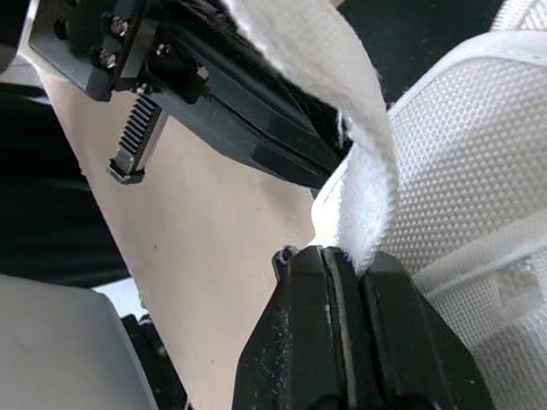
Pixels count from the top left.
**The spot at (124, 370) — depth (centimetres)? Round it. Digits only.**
29

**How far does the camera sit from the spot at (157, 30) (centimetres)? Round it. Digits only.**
13

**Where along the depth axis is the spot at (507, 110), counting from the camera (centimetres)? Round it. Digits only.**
8

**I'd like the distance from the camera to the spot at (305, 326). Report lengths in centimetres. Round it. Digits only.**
6

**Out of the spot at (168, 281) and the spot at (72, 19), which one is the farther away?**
spot at (168, 281)

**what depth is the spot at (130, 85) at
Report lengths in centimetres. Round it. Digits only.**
13

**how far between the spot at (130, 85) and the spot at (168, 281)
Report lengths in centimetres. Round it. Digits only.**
17

